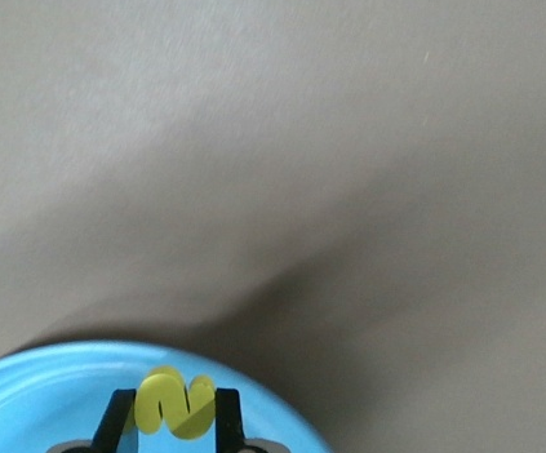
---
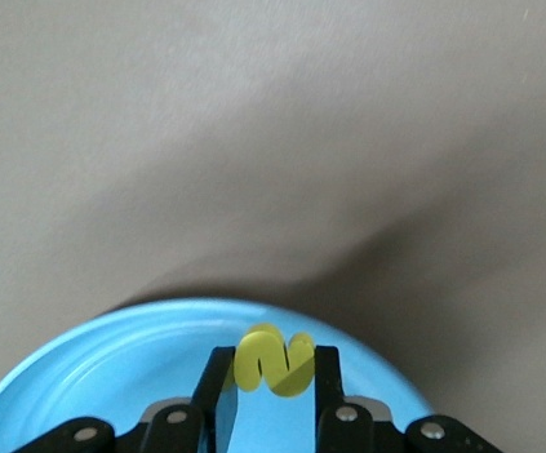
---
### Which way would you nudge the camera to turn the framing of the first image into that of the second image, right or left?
Left.

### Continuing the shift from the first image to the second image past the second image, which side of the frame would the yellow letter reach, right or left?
Right.

